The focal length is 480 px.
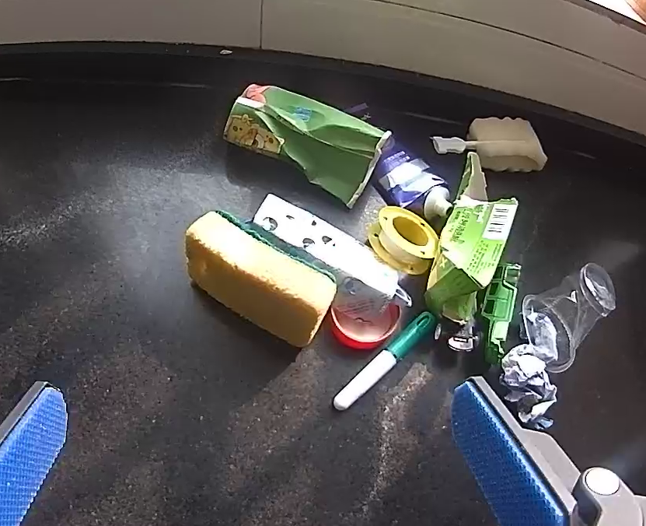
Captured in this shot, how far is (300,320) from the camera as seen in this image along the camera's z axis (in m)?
0.304

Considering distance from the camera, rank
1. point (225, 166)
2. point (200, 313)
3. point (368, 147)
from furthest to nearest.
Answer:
point (225, 166), point (368, 147), point (200, 313)

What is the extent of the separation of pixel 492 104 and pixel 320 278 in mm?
286

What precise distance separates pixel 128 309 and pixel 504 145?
1.198ft

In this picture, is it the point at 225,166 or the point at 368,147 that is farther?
the point at 225,166

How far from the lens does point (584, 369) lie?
364 mm

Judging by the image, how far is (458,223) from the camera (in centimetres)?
36.9

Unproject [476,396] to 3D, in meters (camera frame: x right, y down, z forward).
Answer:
(0.038, 0.032, 0.108)

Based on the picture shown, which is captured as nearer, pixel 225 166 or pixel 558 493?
pixel 558 493

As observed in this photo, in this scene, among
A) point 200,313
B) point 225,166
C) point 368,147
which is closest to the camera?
point 200,313

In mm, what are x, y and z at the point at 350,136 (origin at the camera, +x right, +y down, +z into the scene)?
(24, -99, 369)

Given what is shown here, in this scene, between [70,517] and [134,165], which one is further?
[134,165]

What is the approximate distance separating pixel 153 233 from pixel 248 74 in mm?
189

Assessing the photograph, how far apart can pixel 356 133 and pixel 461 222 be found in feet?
0.356

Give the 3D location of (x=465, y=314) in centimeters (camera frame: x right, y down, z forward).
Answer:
(10.8, 3.9, 34.7)

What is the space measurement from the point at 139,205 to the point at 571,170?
44.5 centimetres

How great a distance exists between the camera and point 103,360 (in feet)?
1.021

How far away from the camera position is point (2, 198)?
1.177ft

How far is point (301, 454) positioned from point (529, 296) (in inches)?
8.58

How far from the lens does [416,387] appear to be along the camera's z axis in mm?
338

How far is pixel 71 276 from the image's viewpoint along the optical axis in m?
0.336

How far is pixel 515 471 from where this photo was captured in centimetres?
8.5

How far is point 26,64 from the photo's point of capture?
0.415 meters
